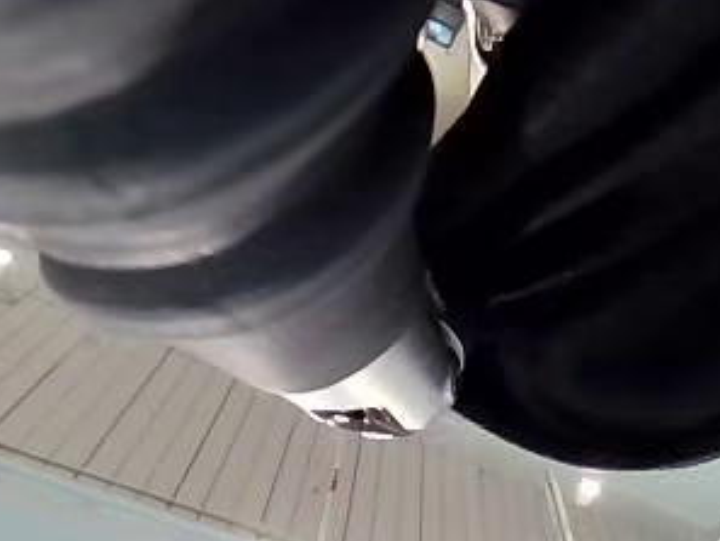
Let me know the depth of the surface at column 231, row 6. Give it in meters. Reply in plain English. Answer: In camera coordinates, the surface at column 231, row 6 has a depth of 0.044 meters.
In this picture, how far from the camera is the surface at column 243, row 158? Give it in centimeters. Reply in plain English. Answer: The range from the camera to the surface at column 243, row 158 is 4.7 centimeters.
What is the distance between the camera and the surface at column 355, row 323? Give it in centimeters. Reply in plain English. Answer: From the lens, the surface at column 355, row 323 is about 6.3 centimeters away.
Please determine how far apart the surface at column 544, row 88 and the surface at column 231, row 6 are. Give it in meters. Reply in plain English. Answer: The distance of the surface at column 544, row 88 from the surface at column 231, row 6 is about 0.034 meters.
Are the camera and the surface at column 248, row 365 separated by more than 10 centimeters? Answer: No
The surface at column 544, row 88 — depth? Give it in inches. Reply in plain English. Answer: The range from the camera to the surface at column 544, row 88 is 2.7 inches.
